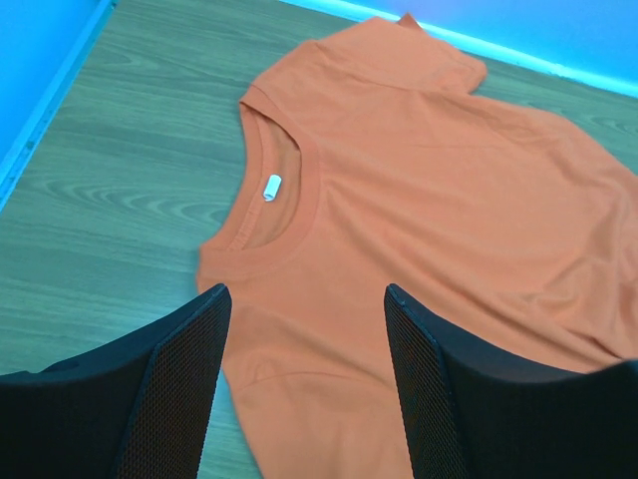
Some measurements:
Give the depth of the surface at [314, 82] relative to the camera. ~443 millimetres.
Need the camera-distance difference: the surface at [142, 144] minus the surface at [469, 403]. ~310 millimetres.
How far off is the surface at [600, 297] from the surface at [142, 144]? ~484 millimetres.
